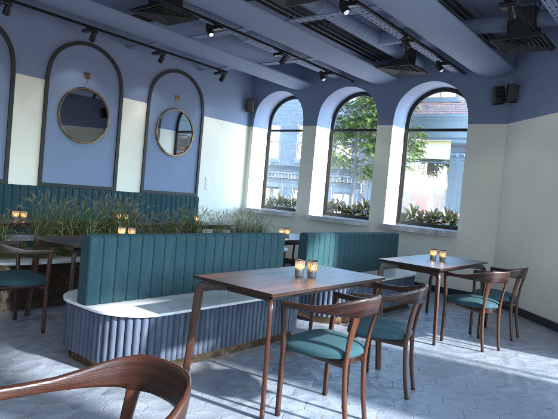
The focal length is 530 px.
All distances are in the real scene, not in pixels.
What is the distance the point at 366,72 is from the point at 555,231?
3.74 metres

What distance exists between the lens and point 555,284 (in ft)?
20.9

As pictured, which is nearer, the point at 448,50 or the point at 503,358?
the point at 503,358

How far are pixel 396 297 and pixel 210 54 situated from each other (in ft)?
19.1

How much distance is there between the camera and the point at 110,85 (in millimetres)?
8498

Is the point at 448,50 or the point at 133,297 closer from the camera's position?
the point at 133,297

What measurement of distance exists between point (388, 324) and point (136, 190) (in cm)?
626

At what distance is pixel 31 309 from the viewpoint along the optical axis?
525cm

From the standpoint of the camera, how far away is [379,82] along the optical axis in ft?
29.4

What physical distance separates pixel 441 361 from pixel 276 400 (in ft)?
6.68

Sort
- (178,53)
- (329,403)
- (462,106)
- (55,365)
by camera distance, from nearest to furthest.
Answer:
1. (329,403)
2. (55,365)
3. (462,106)
4. (178,53)

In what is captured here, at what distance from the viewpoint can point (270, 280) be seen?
367cm

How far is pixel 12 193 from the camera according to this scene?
7.40m

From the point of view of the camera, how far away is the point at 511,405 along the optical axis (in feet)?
12.3

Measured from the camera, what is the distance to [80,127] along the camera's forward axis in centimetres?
816

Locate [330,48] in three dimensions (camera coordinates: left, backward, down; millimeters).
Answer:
(-727, -7396, -2255)

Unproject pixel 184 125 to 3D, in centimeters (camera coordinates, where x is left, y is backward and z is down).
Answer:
(173, -973, -154)

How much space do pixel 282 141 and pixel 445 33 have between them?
5.36 m

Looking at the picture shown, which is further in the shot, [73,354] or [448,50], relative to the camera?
[448,50]

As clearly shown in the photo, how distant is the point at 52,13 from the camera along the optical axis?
713cm

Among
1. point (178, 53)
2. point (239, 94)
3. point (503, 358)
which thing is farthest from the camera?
point (239, 94)

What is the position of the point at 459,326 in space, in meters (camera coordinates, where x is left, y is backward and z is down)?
(-2.10, -6.14, 1.36)

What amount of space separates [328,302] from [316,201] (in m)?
4.70
